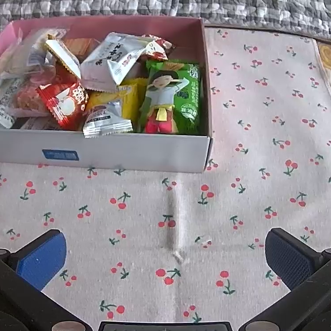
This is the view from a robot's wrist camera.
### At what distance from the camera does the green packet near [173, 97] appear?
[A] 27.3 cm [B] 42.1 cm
A

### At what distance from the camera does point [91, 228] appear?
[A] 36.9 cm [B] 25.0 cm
B

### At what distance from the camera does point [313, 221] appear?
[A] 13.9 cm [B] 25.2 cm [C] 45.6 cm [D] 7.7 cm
B

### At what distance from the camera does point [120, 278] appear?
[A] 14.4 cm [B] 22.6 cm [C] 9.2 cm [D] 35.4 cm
B

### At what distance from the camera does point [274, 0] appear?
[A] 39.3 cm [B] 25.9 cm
A

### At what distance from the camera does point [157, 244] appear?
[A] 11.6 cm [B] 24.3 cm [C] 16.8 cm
B

